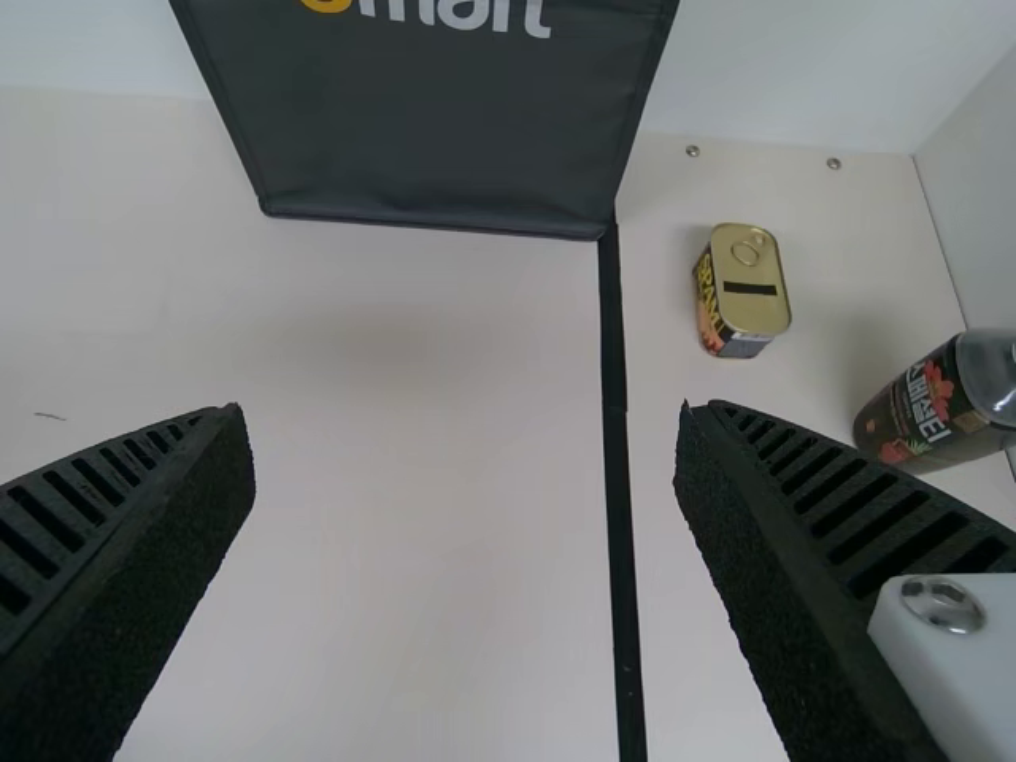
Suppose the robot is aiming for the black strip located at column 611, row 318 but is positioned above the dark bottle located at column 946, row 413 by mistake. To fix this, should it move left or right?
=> left
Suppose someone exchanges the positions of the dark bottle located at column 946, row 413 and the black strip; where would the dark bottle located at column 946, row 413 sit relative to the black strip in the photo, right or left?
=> left
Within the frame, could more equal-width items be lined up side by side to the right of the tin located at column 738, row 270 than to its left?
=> no
